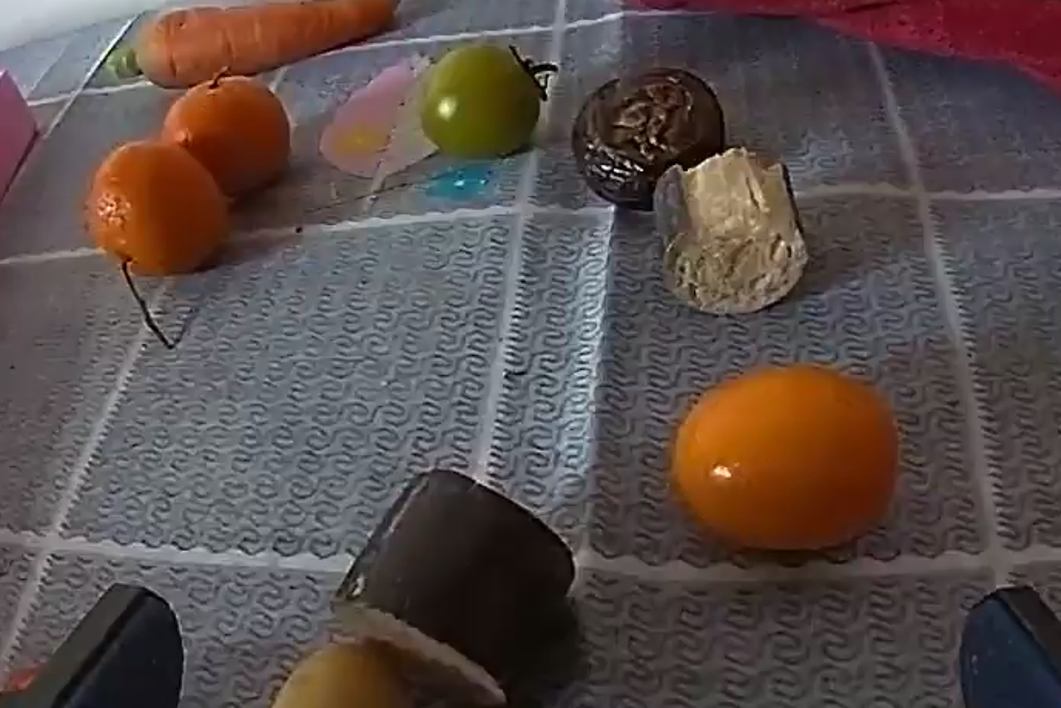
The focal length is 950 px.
**Question:** In this photo, with respect to the carrot, does the glossy orange oval fruit at column 790, row 455 appear left or right?
**Answer:** right

**Question:** To reach the carrot, which is stationary, would the glossy orange oval fruit at column 790, row 455 move closer to the camera or farther from the camera?
**Answer:** farther

**Question:** Which is it in the photo: is the glossy orange oval fruit at column 790, row 455 up or down from the carrot?
**Answer:** down

**Question:** With an aperture of 2 inches, is the gripper too narrow for the glossy orange oval fruit at column 790, row 455? (yes/no)
**Answer:** no

